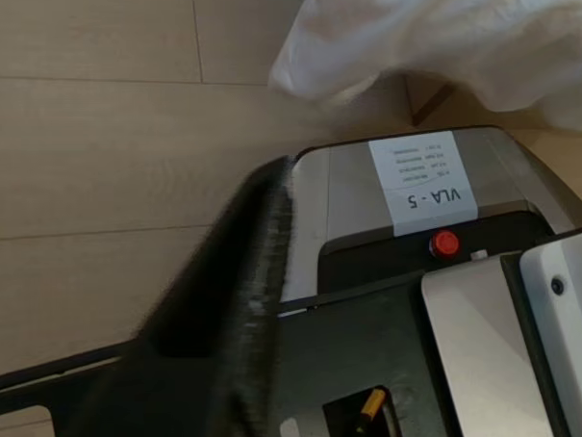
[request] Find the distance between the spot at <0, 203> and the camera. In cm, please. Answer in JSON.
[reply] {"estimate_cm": 75.3}
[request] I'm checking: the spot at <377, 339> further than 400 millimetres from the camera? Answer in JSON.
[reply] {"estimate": false}
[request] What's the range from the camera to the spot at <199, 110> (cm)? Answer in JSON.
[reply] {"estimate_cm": 84.3}
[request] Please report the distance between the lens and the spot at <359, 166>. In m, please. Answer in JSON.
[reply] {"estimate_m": 0.599}
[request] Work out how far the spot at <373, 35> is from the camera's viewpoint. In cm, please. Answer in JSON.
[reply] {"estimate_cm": 50.2}
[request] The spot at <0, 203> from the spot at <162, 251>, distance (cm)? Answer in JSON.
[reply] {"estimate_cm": 18.0}
